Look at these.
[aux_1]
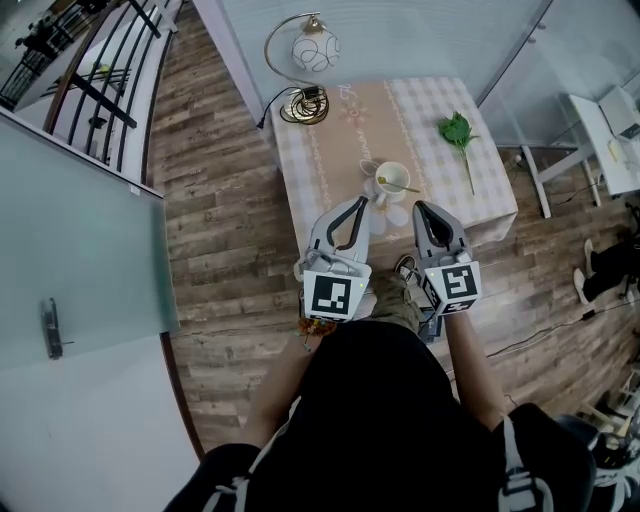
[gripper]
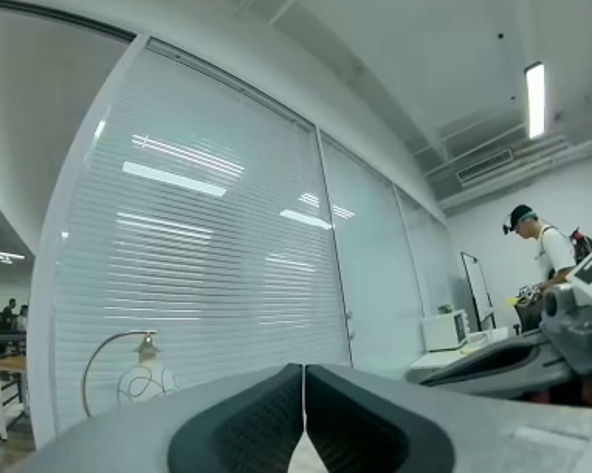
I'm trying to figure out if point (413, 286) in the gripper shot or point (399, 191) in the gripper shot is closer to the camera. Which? Point (413, 286) in the gripper shot.
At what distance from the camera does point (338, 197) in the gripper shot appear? ~133 cm.
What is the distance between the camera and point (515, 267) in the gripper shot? ~250 cm.
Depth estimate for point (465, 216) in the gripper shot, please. ~320 cm.
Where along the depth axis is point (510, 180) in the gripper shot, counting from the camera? ~253 cm.
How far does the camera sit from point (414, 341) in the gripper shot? ~142 cm.
